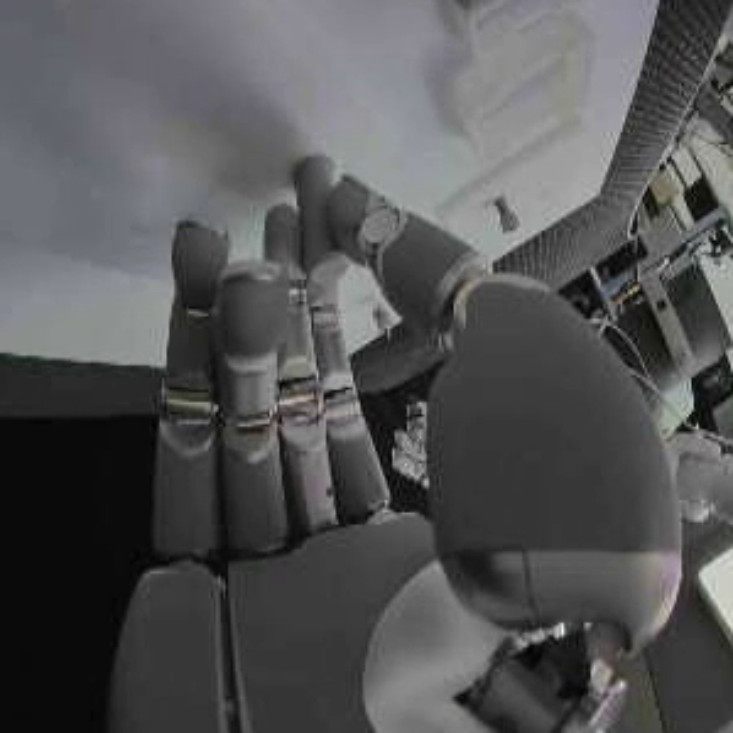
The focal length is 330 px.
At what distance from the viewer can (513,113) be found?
5.64 inches

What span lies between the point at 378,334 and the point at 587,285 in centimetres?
121.3

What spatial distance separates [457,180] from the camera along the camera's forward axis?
185 millimetres

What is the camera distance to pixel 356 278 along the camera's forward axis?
0.24 meters

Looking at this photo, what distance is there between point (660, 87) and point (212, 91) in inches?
11.81

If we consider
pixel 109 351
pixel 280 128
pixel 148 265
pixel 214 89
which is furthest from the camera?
pixel 109 351

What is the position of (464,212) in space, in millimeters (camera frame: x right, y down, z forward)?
(69, -87, 214)

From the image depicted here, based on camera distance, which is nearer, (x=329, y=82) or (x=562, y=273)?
(x=329, y=82)

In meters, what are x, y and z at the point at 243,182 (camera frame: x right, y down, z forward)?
(-0.054, -0.063, 0.128)

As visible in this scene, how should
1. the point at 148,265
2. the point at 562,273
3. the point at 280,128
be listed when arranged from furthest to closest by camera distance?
the point at 562,273, the point at 148,265, the point at 280,128

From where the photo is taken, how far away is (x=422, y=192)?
0.604ft

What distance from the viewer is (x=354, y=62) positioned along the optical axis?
99mm

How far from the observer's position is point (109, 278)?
0.13 m

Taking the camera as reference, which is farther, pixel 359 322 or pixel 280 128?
pixel 359 322

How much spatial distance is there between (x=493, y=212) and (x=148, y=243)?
0.754ft

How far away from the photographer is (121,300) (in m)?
0.15

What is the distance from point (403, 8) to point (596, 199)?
0.34 m

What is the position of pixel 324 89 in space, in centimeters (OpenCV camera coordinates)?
(-1.7, -8.3, 10.5)

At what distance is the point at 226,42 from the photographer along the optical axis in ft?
0.25

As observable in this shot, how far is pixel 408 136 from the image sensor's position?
140mm

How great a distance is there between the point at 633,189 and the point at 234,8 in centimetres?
47.4

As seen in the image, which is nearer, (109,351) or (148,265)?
(148,265)
